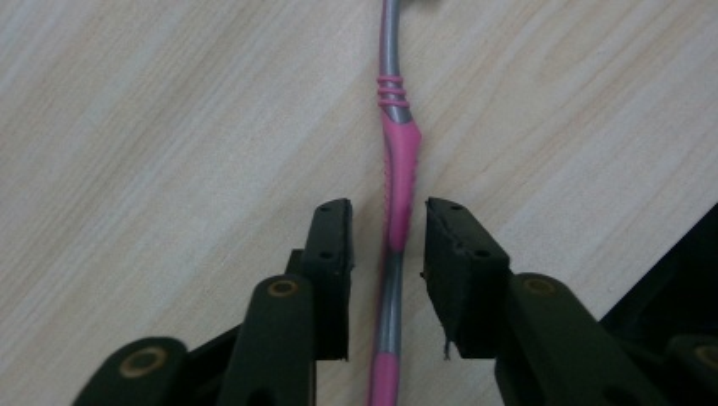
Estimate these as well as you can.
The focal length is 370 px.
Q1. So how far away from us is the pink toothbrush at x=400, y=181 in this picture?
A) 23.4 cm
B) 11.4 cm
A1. B

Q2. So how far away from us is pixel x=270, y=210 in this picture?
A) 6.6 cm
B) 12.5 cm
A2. B

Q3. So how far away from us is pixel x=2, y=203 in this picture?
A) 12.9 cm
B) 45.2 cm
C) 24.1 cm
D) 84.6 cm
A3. A

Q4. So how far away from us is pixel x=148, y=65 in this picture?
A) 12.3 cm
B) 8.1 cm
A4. A

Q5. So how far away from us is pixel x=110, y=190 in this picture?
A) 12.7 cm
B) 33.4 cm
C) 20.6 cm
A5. A

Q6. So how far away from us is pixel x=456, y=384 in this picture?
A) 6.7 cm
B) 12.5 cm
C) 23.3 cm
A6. B

